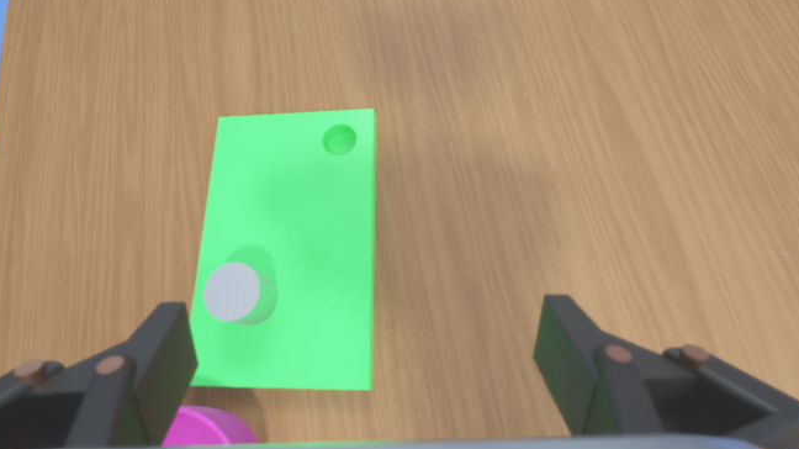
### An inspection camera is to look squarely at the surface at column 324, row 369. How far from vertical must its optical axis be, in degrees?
0°

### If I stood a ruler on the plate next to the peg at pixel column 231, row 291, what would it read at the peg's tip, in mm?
31 mm

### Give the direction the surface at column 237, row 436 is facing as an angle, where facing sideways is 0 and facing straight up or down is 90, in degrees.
5°

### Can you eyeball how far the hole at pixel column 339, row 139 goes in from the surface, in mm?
13 mm

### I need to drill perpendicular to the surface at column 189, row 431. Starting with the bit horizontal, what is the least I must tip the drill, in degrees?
90°

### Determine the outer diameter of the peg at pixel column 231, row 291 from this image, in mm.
33 mm

